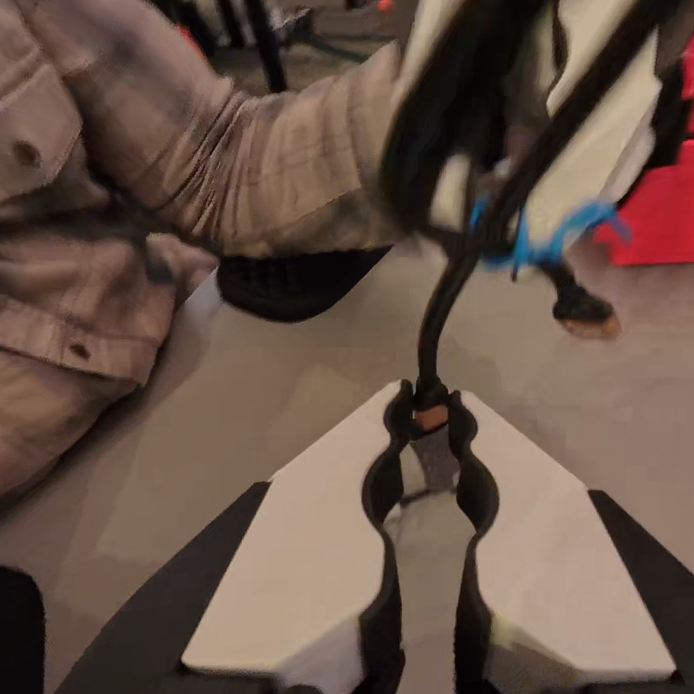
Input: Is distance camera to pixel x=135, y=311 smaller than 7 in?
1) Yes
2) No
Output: 2
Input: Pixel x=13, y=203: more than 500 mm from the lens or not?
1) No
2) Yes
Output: 1
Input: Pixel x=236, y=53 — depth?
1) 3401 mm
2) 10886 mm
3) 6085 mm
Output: 1
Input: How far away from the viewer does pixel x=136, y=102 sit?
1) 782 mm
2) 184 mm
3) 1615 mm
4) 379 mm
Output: 4
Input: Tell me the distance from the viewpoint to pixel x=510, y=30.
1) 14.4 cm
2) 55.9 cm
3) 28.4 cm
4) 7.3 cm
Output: 1
